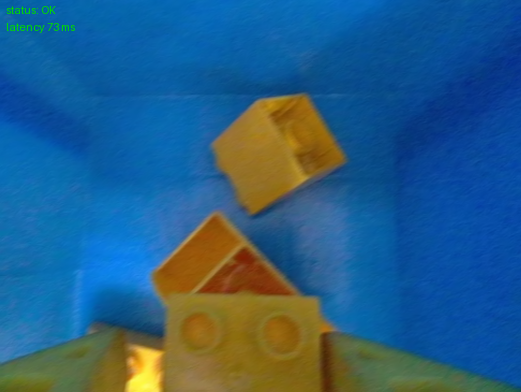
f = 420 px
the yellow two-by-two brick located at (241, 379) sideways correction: Right by 0.4 centimeters.
